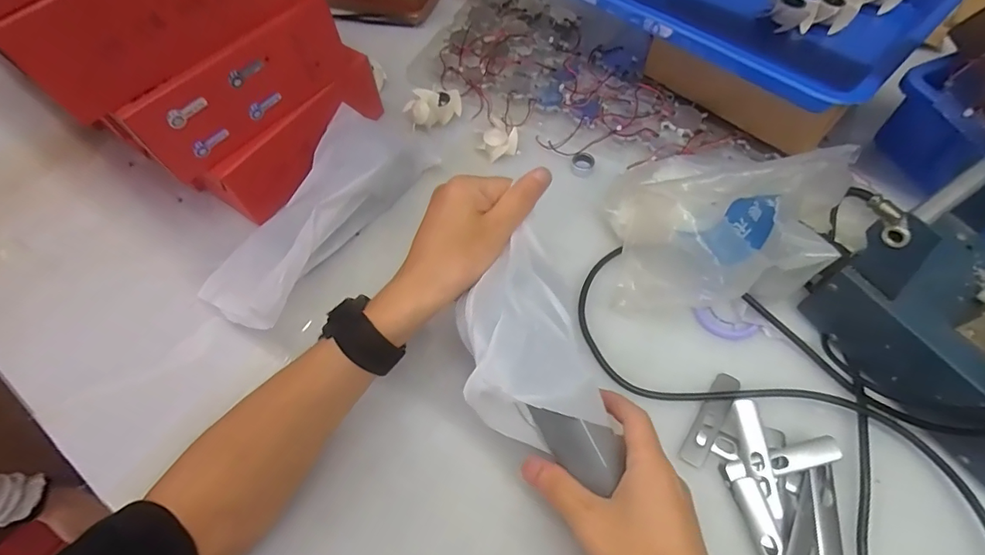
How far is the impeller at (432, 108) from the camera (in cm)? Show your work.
Edges: (402, 109), (462, 109)
Actual span ≈ 6.2 cm
Span in the image = 462 - 402 = 60 px
Focal length ≈ 480 px
Distance from the camera = focal length × actual span / span in the image = 480 × 6.2 / 60 = 49.6 cm
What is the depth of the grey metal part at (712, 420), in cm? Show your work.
Edges: (730, 376), (688, 464)
Actual span ≈ 7.4 cm
Span in the image = √((730 - 688)² + (464 - 376)²) = 98 px
Distance from the camera = focal length × actual span / span in the image = 480 × 7.4 / 98 = 36.2 cm
